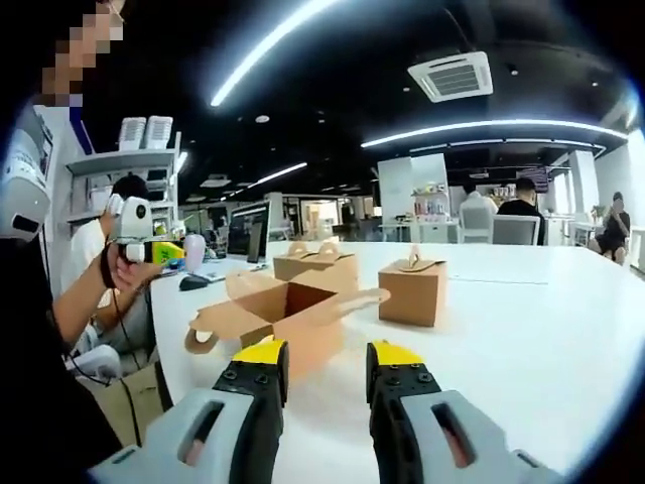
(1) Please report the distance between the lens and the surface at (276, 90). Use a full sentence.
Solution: From the look of it, the surface at (276, 90) is 2.21 meters from the camera.
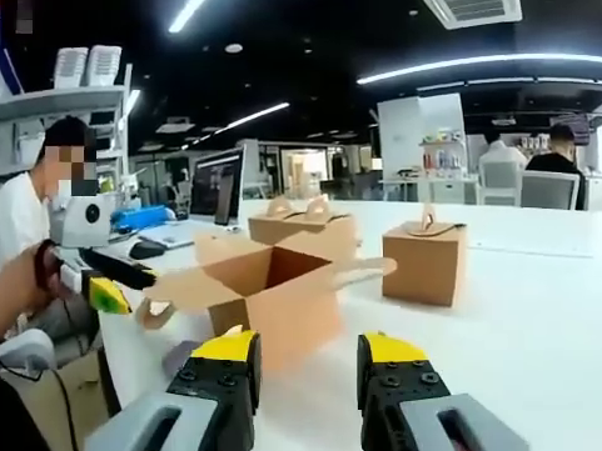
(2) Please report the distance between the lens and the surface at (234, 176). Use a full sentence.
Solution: From the look of it, the surface at (234, 176) is 0.80 meters from the camera.
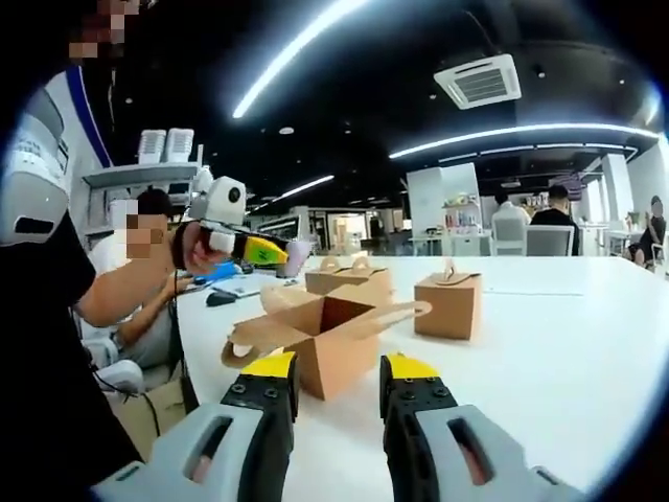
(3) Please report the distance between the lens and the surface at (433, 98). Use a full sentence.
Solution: From the look of it, the surface at (433, 98) is 2.17 meters from the camera.
